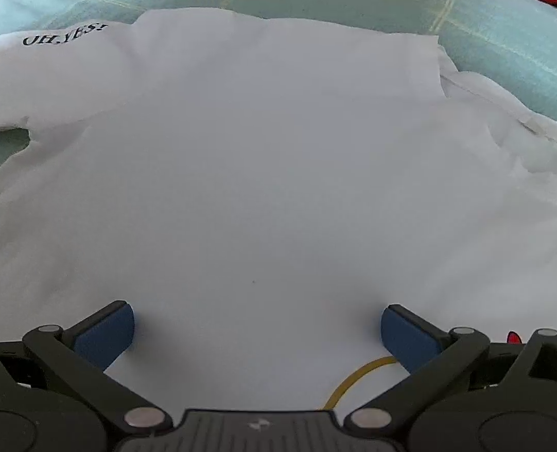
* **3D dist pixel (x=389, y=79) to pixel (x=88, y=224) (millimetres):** 180
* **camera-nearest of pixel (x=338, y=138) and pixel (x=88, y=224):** pixel (x=88, y=224)
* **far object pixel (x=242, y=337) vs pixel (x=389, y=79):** pixel (x=389, y=79)
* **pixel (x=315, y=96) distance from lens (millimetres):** 198
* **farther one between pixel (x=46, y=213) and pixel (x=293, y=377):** pixel (x=46, y=213)
